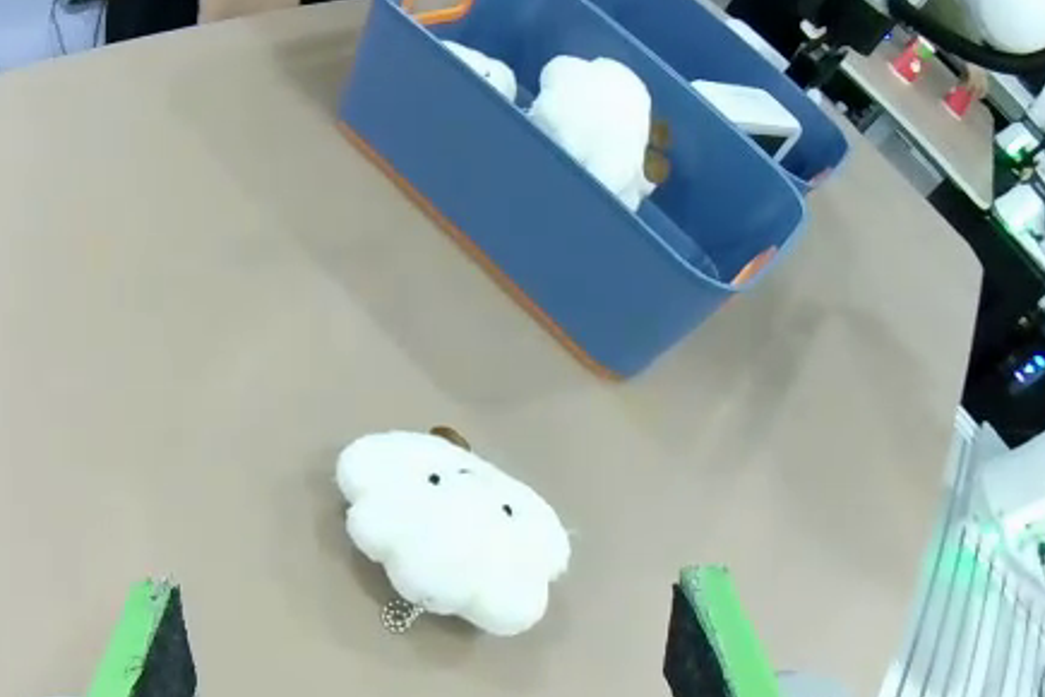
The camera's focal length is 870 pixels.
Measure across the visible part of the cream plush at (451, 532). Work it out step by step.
Physical size ≈ 9.2 cm
Endpoints: (347, 532), (568, 532)
Size in the image = 568 - 347 = 221 px
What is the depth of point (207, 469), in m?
0.35
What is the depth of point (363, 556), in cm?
35.8
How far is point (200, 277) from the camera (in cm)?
40.8
